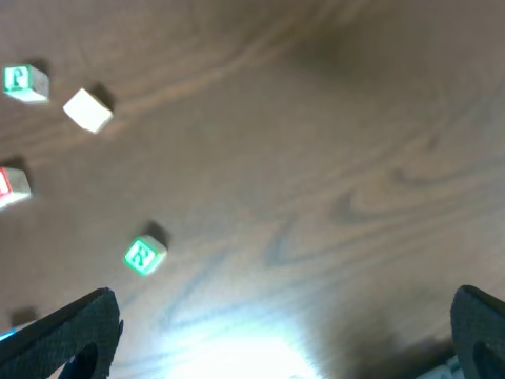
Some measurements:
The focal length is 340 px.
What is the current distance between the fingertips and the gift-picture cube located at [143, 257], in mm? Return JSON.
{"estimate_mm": 296}
